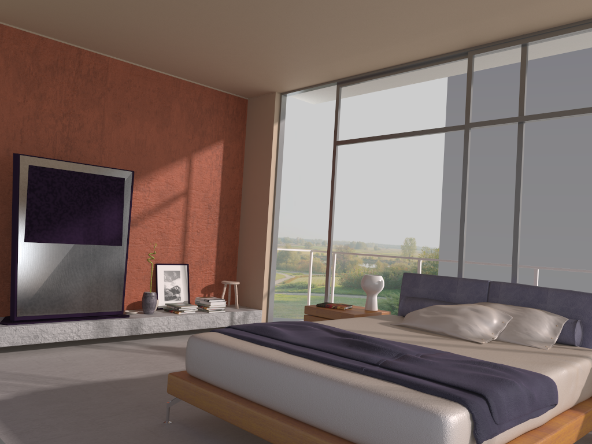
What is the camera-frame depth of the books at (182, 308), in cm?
609.7
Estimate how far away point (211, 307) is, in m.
6.332
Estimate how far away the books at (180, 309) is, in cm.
610.4
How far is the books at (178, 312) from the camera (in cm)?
608.8
